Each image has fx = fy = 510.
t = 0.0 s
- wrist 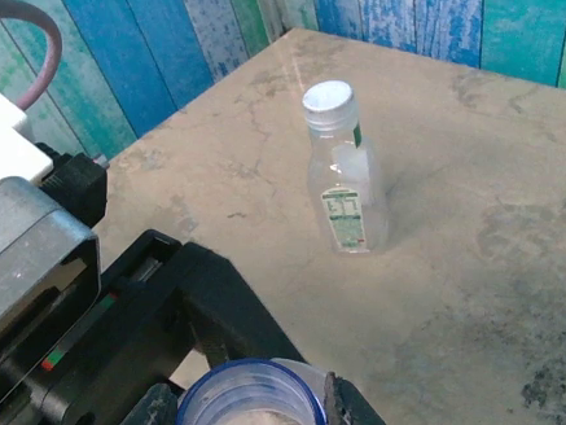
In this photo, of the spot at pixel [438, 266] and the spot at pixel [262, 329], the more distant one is the spot at pixel [438, 266].
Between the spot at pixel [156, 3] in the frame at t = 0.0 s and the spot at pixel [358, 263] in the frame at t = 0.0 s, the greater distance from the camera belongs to the spot at pixel [156, 3] in the frame at t = 0.0 s.
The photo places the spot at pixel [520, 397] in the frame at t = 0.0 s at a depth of 35.9 cm.
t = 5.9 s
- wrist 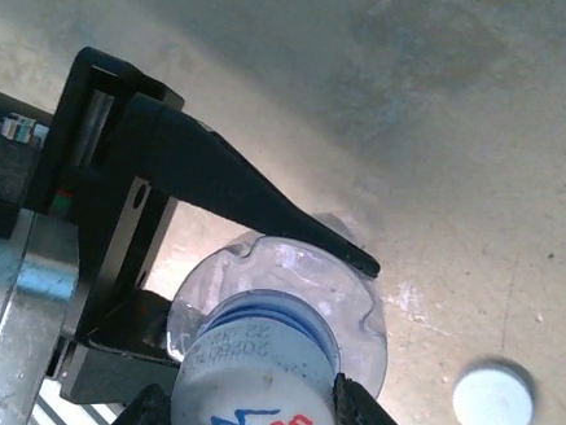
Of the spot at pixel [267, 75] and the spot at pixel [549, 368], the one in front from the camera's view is the spot at pixel [549, 368].
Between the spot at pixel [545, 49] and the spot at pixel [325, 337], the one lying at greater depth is the spot at pixel [545, 49].
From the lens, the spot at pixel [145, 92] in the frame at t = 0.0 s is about 78.4 cm away.
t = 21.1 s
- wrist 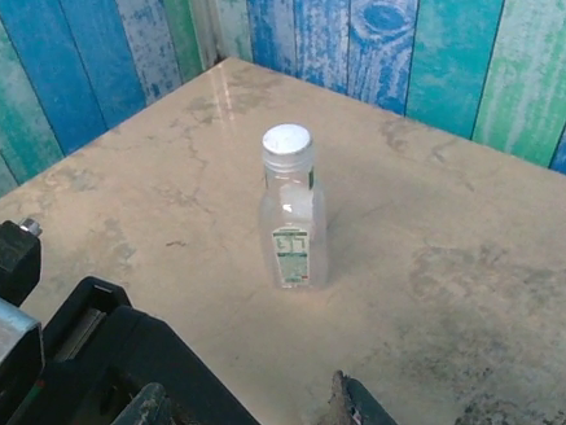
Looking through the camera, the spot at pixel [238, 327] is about 46.7 cm away.
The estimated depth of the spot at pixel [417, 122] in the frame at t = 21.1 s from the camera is 66.9 cm.
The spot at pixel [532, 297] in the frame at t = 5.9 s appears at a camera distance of 27.8 cm.
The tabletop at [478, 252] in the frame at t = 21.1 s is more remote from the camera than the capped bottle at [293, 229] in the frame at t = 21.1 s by 7.5 cm.
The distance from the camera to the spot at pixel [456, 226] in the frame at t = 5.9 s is 29.1 cm.
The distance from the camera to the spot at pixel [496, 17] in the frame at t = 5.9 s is 28.5 cm.
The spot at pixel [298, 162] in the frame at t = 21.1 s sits 39.5 cm from the camera.
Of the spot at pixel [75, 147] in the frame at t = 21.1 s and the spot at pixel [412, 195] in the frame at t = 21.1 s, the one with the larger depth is the spot at pixel [75, 147] in the frame at t = 21.1 s.
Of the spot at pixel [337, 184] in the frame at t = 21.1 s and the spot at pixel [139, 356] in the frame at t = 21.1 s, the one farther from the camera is the spot at pixel [337, 184] in the frame at t = 21.1 s.
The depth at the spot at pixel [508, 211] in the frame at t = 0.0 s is 47.4 cm.
